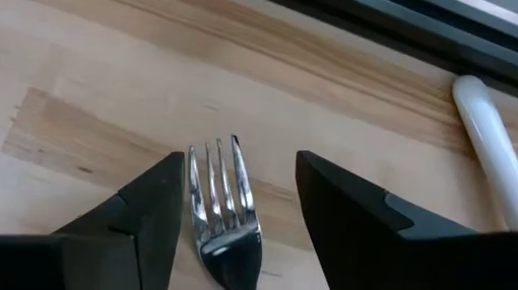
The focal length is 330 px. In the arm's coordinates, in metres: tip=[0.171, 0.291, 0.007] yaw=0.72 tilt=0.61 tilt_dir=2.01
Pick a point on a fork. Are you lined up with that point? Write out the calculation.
Fork: at (234, 251)
Spot straight below the gripper: (234, 169)
Error right in the picture ≈ 0.000 m
Error up in the picture ≈ -0.029 m
Picture right, in the arm's axes = (cos(yaw), sin(yaw)) = (cos(0.72), sin(0.72)) = (0.752, 0.659)
Picture up, in the arm's axes = (-sin(yaw), cos(yaw)) = (-0.659, 0.752)
Move = error right * picture right + error up * picture up = 0.000 * (0.752, 0.659) + (-0.029) * (-0.659, 0.752) = (0.019, -0.022) m
Target = tip + move = (0.171, 0.291) + (0.019, -0.022) = (0.190, 0.269) m
Distance to move = sqrt(0.019^2 + (-0.022)^2) = 0.029 m
Lined up (within 0.02 m)? 0.029 >= 0.02, so no
